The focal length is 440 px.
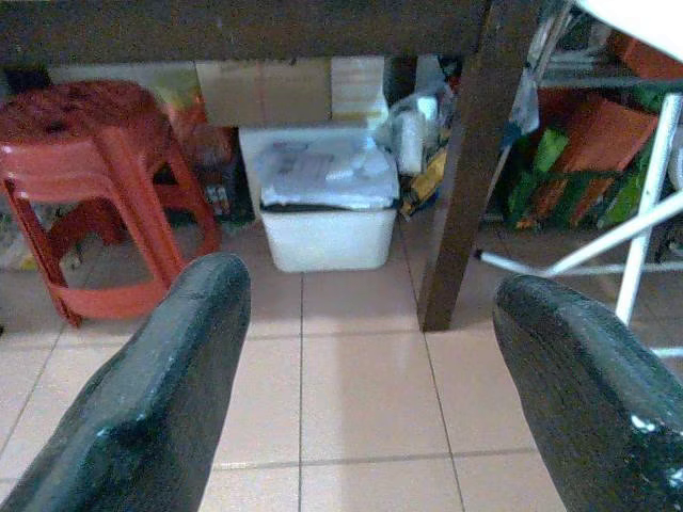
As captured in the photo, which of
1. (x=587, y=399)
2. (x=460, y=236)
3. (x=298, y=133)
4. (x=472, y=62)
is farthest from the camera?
(x=298, y=133)

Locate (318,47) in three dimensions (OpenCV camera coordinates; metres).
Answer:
(-0.035, -0.258, 0.540)

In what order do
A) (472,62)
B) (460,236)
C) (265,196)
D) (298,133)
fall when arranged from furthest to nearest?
1. (298,133)
2. (265,196)
3. (460,236)
4. (472,62)

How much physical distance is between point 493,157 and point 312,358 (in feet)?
1.82

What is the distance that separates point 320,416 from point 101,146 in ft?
2.08

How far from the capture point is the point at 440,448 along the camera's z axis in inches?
32.14

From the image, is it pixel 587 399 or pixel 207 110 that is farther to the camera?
pixel 207 110

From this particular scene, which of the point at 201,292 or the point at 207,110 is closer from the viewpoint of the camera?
the point at 201,292

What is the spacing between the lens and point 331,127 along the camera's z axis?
1073 millimetres

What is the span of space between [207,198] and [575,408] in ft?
4.02

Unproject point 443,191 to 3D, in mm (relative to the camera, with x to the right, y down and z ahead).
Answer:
(170, -110, 759)

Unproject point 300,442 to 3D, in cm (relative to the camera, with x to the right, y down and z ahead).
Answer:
(-8.8, 35.9, 82.3)

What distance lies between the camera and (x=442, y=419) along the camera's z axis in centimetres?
85.2

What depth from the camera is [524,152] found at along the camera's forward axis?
105.5 centimetres

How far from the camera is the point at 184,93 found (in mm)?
1049

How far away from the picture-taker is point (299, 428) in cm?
84.0

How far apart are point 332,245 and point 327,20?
1.920 ft

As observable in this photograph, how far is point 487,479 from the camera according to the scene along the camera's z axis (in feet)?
2.56

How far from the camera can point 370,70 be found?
1.03 meters

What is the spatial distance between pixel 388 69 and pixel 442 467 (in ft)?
3.06

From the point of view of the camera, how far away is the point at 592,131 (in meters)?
0.96

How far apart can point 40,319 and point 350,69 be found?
938 millimetres
